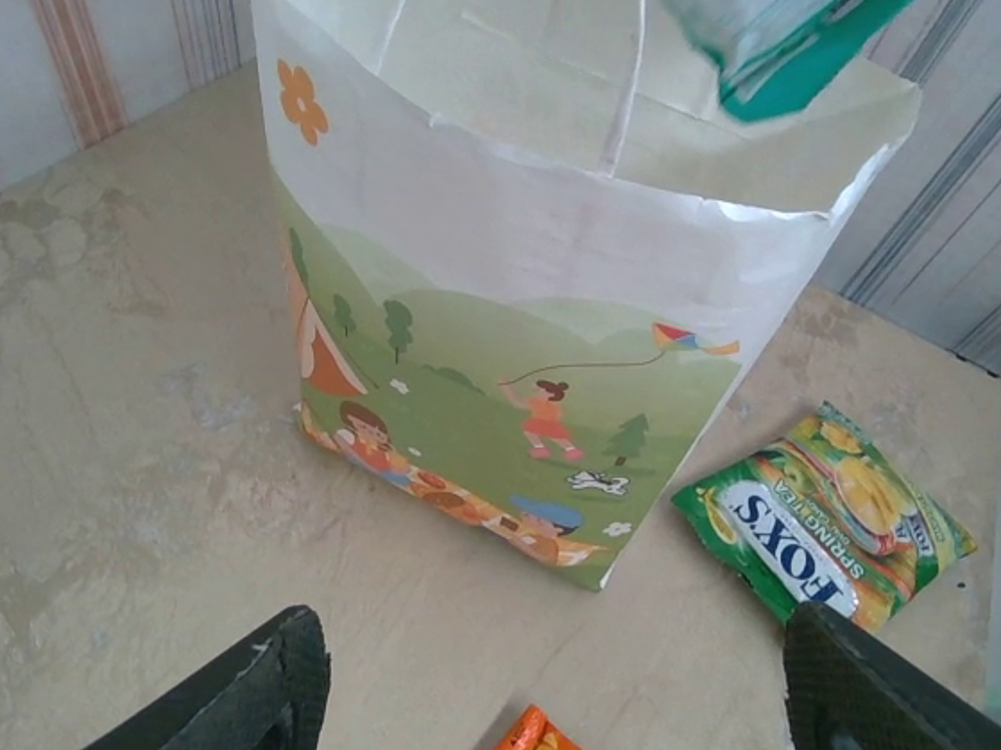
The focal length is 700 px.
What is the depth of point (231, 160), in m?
0.53
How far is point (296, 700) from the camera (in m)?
0.08
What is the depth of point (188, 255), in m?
0.47
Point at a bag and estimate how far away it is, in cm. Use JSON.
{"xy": [545, 256], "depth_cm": 20.2}
